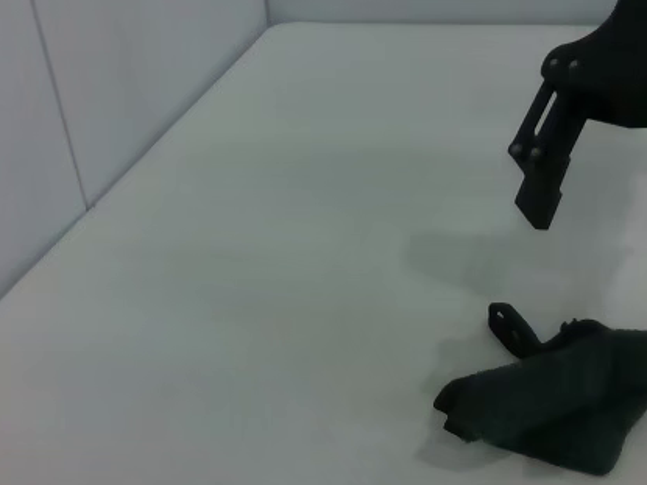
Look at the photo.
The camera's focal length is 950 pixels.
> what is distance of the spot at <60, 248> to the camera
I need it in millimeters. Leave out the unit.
653
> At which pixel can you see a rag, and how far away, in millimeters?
<576, 395>, 452 millimetres
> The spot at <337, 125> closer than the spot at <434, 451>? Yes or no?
No.
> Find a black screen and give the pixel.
No black screen in view.
